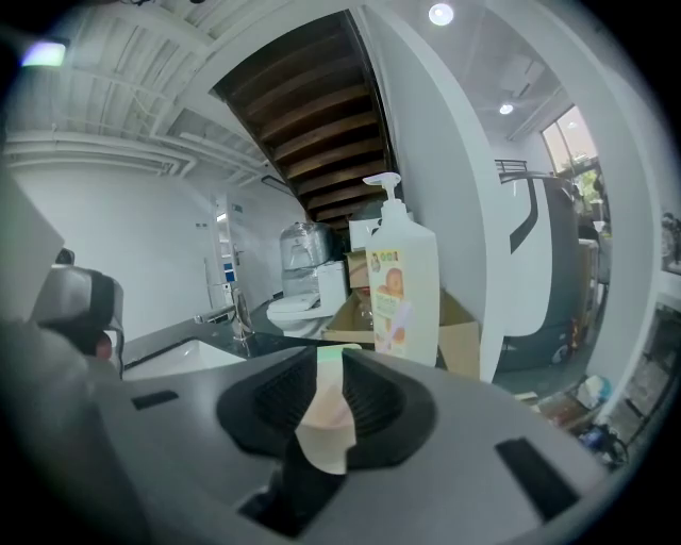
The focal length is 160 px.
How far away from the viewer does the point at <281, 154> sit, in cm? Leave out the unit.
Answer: 145.7
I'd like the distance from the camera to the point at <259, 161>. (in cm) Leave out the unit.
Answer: 199.4
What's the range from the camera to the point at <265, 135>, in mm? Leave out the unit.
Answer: 1239
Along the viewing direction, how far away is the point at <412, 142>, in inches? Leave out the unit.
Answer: 34.7
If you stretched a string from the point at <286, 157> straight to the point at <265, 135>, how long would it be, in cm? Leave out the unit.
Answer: 31.6
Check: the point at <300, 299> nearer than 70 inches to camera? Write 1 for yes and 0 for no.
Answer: 1
